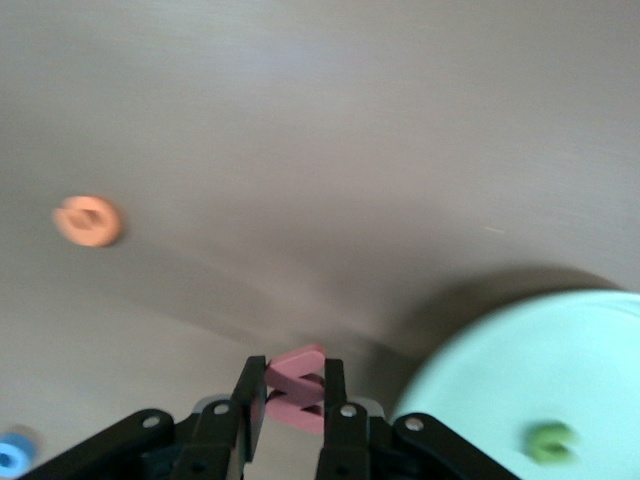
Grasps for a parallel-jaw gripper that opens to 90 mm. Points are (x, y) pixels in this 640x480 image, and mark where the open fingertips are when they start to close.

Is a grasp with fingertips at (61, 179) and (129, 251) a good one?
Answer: Yes

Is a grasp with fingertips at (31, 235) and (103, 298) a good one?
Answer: No

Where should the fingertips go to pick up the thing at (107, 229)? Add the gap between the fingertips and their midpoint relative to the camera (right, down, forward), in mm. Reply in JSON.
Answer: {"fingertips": [[69, 176], [112, 263]], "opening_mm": 48, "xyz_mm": [-118, -10, 196]}

